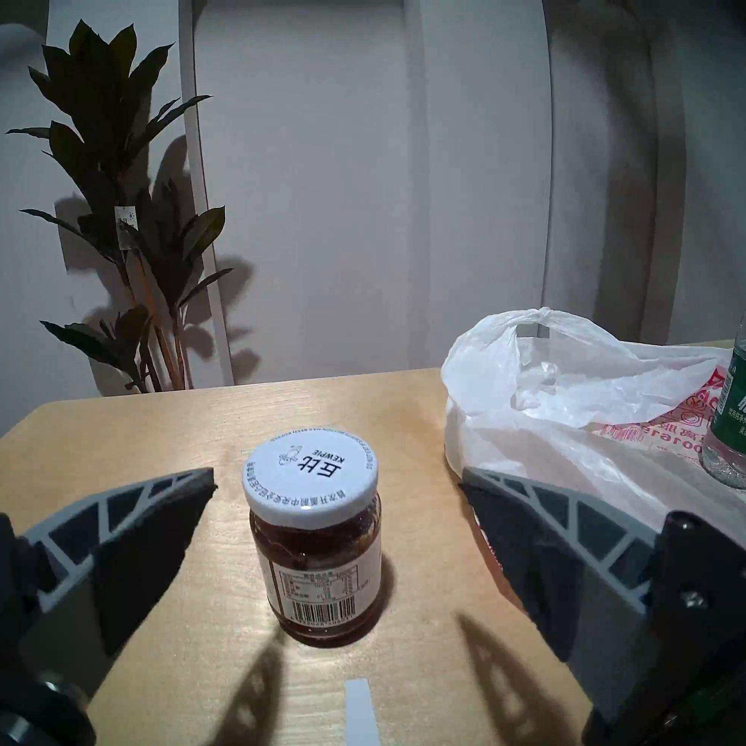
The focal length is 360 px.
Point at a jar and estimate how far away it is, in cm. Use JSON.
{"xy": [310, 480], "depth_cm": 13.8}
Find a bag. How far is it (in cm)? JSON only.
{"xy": [584, 410], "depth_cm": 31.0}
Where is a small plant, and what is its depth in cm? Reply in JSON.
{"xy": [93, 81], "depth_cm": 74.4}
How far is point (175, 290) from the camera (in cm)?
117.2
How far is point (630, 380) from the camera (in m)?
0.326
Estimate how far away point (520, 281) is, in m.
1.414
